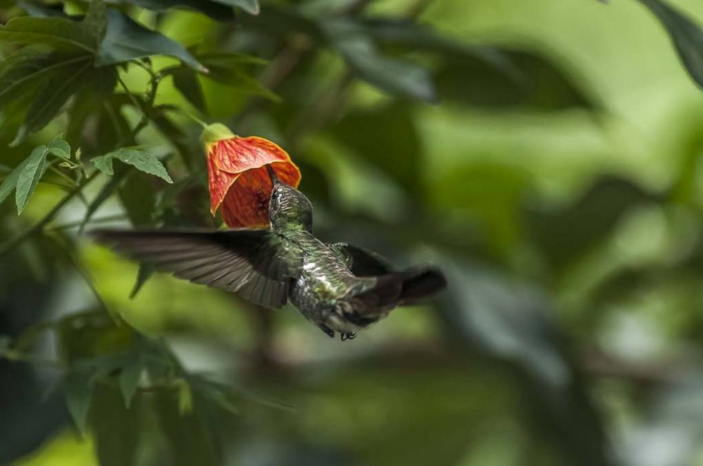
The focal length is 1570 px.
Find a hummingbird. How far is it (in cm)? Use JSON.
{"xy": [284, 266], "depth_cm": 38.2}
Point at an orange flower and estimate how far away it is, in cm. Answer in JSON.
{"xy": [244, 175], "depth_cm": 41.3}
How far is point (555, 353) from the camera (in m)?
0.617
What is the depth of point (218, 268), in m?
0.373
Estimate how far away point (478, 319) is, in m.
0.617
